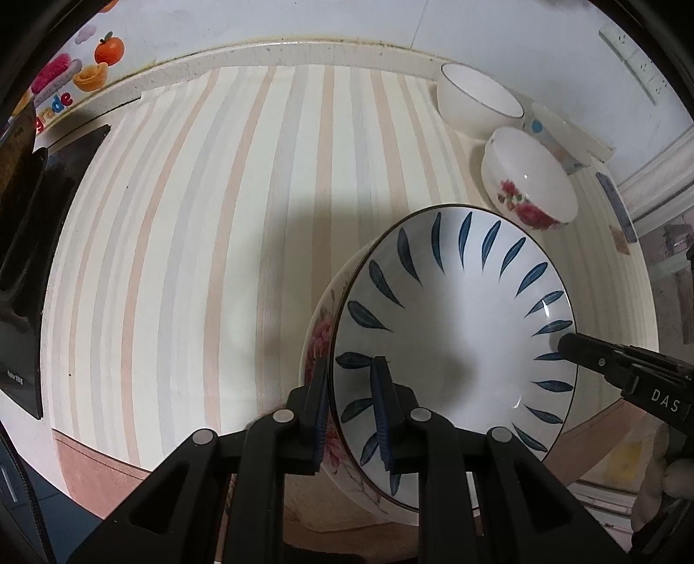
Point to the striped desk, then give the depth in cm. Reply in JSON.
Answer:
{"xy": [195, 217], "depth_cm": 20.2}

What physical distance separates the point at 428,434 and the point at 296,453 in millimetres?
39

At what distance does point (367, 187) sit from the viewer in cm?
23.1

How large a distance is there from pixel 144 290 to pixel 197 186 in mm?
108

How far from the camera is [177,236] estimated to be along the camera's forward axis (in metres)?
0.20

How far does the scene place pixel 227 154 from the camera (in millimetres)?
223

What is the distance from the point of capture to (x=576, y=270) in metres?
0.25

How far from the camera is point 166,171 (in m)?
0.21

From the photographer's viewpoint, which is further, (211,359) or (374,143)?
(374,143)

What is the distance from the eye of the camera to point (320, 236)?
0.21m

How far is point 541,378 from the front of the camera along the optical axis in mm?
159

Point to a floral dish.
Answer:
(319, 343)

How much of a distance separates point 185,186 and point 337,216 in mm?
154

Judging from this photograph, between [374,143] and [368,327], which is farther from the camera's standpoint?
[374,143]

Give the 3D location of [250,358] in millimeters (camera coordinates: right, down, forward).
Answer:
(-73, 45, 183)

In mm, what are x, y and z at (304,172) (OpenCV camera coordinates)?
(-43, -115, 227)

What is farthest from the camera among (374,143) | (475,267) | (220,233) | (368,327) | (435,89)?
(435,89)

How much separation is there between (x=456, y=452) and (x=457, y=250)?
0.450ft

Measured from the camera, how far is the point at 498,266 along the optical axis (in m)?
0.17
